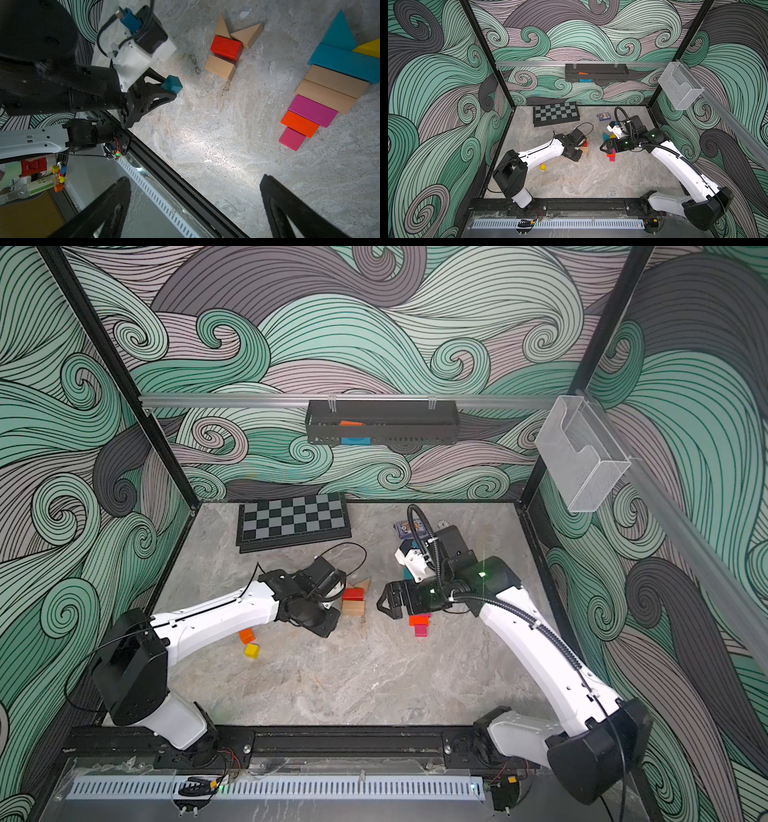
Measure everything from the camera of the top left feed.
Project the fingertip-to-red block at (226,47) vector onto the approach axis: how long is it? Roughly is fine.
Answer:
0.25 m
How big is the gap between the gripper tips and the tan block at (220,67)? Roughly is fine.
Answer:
0.24 m
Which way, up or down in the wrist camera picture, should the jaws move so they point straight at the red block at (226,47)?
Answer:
Up
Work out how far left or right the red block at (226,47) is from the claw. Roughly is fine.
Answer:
Right by 0.07 m
